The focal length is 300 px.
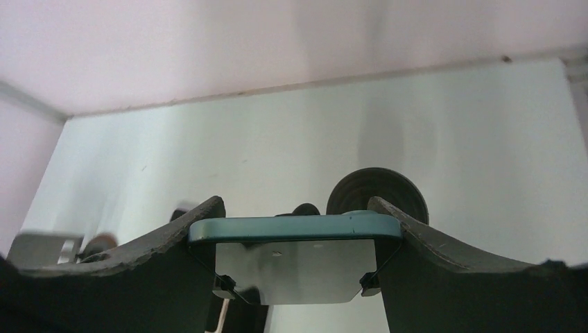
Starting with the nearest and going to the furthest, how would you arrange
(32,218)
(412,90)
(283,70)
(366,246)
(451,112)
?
(366,246), (451,112), (412,90), (283,70), (32,218)

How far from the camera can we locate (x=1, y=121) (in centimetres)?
71.7

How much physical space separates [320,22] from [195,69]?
26.1cm

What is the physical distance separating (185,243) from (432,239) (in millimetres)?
77

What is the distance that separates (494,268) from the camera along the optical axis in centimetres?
6.1

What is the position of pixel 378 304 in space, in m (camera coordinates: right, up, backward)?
(0.112, -0.188, -0.404)

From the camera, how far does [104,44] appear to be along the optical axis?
522 mm

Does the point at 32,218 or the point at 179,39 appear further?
the point at 32,218

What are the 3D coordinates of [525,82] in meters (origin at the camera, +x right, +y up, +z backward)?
(0.347, 0.129, -0.448)

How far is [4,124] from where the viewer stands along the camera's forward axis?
72.3 centimetres

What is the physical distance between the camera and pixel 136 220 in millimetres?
605

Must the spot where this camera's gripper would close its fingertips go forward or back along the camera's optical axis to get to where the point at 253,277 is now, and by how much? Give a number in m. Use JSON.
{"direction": "back", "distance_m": 0.020}

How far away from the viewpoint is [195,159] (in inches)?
24.04

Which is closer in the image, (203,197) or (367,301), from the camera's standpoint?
(367,301)

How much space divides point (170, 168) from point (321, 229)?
59.6 centimetres

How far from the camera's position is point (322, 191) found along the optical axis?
0.493 m

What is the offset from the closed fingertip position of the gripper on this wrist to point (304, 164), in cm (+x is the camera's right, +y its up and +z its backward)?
(1.5, 2.3, -37.3)

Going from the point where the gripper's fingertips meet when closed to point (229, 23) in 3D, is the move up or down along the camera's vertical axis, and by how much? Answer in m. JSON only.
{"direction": "up", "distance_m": 0.239}

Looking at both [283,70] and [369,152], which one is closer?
[369,152]

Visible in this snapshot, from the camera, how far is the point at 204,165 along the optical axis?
0.598 metres

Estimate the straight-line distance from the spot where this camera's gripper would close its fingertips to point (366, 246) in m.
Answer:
0.054

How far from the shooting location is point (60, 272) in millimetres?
48

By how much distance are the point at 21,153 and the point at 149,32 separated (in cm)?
55.8

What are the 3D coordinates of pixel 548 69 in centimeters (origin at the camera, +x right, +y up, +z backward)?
(37.9, 14.7, -44.4)

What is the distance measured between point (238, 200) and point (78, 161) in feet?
1.610

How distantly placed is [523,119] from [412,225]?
0.448 metres

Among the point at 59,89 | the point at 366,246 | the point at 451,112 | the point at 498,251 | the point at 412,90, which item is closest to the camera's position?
the point at 366,246
